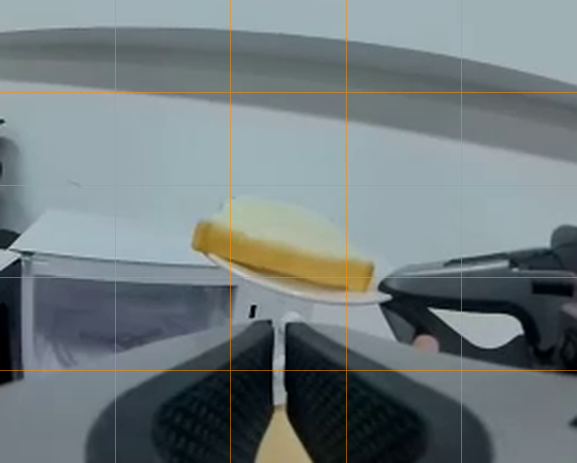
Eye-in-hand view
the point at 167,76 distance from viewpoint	93.3 cm.
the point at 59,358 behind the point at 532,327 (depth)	32.0 cm.
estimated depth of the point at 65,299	61.5 cm.
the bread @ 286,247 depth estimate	19.0 cm.
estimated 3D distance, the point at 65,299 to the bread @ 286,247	64.4 cm.
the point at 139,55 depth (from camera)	94.2 cm.
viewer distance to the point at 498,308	16.2 cm.
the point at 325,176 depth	89.0 cm.
